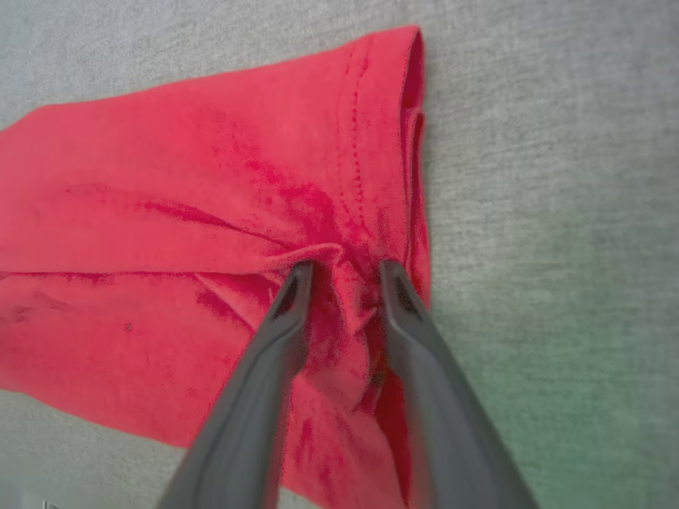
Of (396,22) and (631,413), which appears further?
(396,22)

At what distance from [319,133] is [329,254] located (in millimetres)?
34

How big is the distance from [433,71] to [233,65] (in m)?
0.074

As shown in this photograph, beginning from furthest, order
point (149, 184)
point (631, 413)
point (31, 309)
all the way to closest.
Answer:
point (31, 309), point (149, 184), point (631, 413)

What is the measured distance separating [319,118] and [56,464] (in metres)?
0.220

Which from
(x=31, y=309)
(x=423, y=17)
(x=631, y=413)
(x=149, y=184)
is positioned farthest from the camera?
(x=31, y=309)

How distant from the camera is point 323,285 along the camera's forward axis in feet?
0.327

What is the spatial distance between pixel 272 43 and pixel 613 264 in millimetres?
124

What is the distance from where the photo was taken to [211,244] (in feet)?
0.372

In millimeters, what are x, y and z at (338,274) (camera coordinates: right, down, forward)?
(0, 5, 95)

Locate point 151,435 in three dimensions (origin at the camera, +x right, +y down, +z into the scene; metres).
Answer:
(-0.074, 0.071, 0.134)

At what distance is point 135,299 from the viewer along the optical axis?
0.427 ft

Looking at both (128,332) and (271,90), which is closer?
(271,90)

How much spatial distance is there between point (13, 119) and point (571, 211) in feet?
0.907

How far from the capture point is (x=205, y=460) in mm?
54

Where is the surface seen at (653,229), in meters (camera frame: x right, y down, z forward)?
(0.074, -0.006, 0.078)

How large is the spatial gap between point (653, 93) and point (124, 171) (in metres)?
0.163

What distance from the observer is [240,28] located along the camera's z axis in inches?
4.96

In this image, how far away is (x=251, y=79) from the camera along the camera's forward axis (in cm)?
11.0

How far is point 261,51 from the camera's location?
121 mm

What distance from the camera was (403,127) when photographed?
3.63 inches

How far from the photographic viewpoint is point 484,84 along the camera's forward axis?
0.093 metres

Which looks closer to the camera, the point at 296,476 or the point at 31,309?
the point at 296,476
